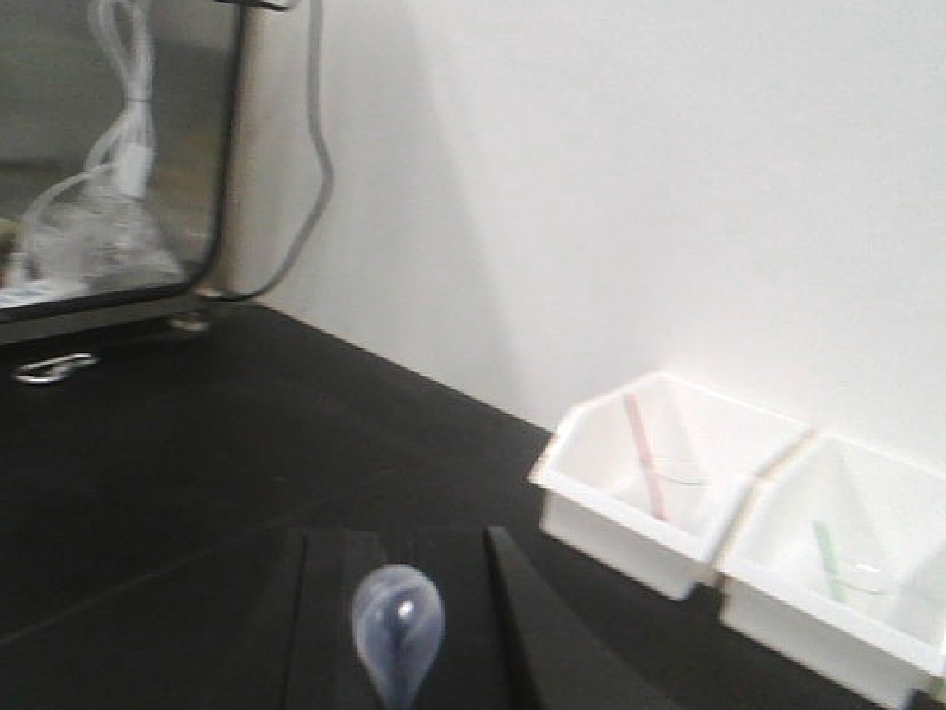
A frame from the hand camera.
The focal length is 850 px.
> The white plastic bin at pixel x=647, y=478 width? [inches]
6.2 in
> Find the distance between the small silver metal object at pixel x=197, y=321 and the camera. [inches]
42.3 in
